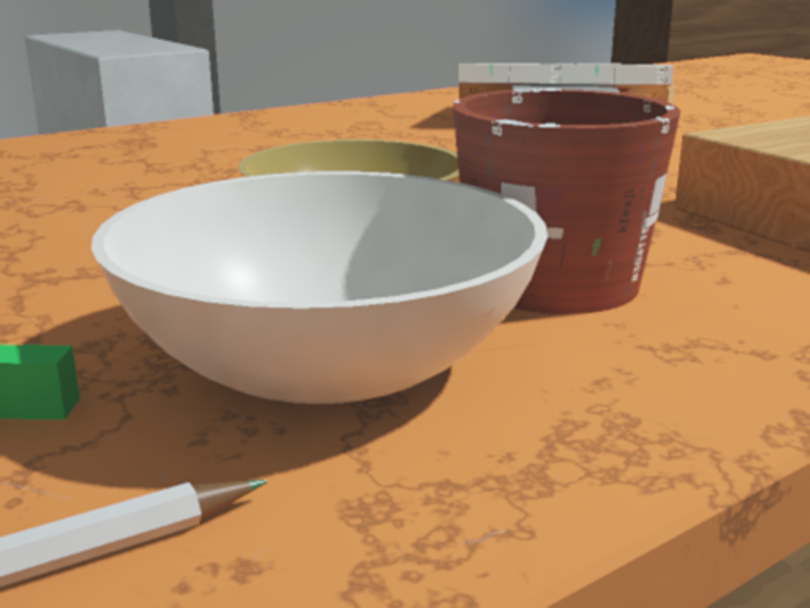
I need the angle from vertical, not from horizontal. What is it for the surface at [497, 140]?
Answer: Approximately 6 degrees.
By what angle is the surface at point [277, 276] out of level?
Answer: Approximately 46 degrees.
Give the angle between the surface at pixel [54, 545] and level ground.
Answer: Approximately 59 degrees.
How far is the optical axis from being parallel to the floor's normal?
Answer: Approximately 68 degrees.
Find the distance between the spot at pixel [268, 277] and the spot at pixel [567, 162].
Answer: Approximately 10 cm.
